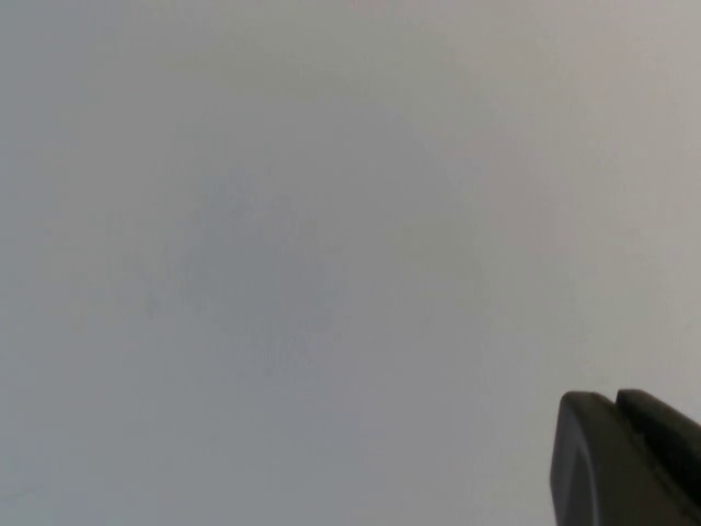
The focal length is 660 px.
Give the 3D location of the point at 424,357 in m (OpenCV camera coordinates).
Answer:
(0.039, 0.043, 0.329)

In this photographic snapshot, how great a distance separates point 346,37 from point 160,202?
0.12m

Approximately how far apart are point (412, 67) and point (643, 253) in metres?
0.14

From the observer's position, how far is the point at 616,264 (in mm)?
327

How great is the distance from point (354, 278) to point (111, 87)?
15.0 cm

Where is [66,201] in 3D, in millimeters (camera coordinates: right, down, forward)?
(-137, -35, 325)

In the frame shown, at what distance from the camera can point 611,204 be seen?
12.81 inches

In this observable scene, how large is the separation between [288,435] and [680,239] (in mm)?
216

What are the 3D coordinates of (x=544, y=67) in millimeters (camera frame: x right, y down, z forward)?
(96, -99, 322)

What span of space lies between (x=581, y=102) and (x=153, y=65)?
20.7cm

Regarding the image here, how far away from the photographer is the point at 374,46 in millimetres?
321

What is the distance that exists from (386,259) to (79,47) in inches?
7.07

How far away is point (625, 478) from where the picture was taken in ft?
0.27

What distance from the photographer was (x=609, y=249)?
0.33 metres

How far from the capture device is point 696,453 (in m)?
0.09

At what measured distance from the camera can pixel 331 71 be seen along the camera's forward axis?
1.055 feet

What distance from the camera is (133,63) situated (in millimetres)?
321

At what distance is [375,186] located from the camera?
32.4 cm
